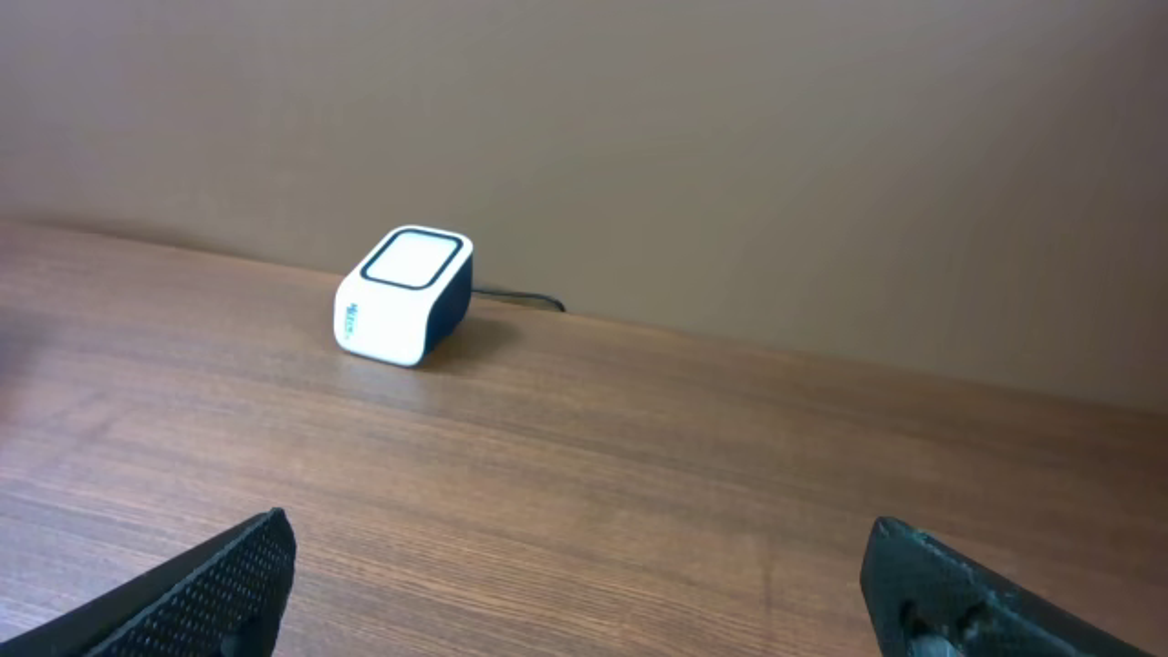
the white barcode scanner seen at (404, 294) broader than 0.16m
Yes or no?
no
Give me the range from the camera to the white barcode scanner seen at (404, 294).
Maybe 0.49m.
